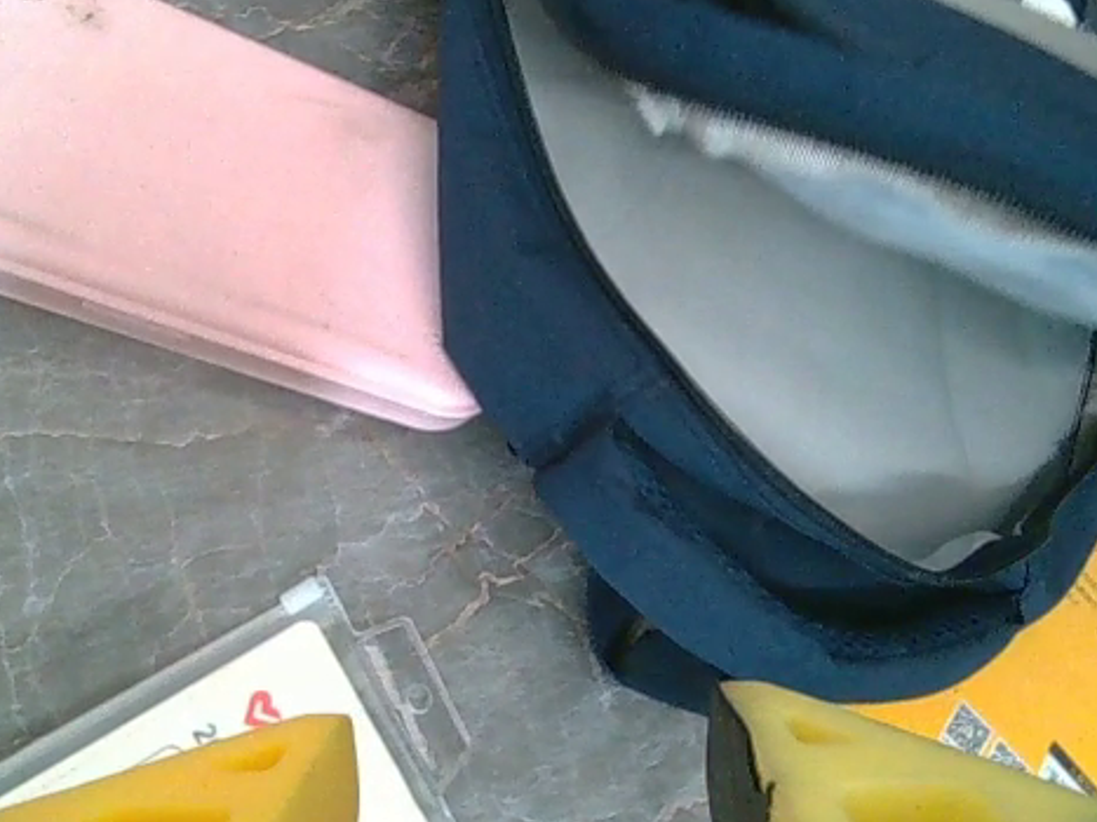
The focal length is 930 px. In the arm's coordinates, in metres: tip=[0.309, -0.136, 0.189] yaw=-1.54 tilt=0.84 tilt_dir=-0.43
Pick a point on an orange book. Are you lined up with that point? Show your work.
Orange book: pixel (1095, 625)
Going straight down, the gripper lands at: (251, 687)
Gap right in the image ≈ 0.300 m
Gap up in the image ≈ 0.016 m
Image right, in the arm's axes = (cos(yaw), sin(yaw)) = (cos(-1.54), sin(-1.54)) = (0.031, -1.000)
Image up, in the arm's axes = (-sin(yaw), cos(yaw)) = (1.000, 0.031)
Move = gap right × image right + gap up × image up = 0.300 × (0.031, -1.000) + 0.016 × (1.000, 0.031) = (0.025, -0.300) m
Target = tip + move = (0.309, -0.136) + (0.025, -0.300) = (0.334, -0.436) m
Distance to move = √(0.025² + (-0.300)²) = 0.301 m
Lined up (within 0.02 m)? 0.301 ≥ 0.02, so no
